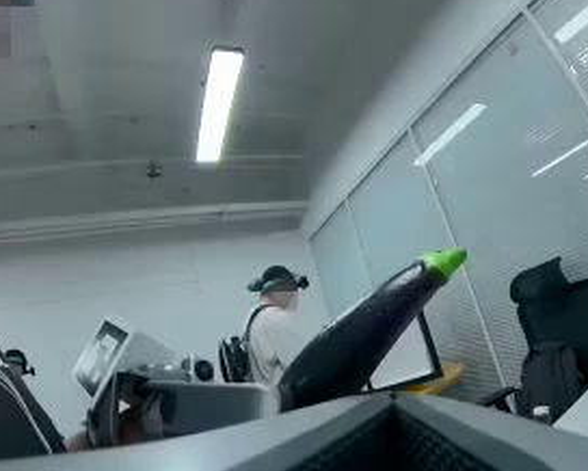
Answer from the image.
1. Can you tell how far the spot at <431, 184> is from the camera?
Estimated at 215.0 cm.
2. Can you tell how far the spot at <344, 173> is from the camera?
Estimated at 332.1 cm.
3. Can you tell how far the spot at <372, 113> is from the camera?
Estimated at 275.7 cm.
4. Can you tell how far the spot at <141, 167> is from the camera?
Estimated at 419.8 cm.
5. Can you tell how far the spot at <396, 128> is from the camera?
Estimated at 245.0 cm.
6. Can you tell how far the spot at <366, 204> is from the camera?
Estimated at 300.5 cm.
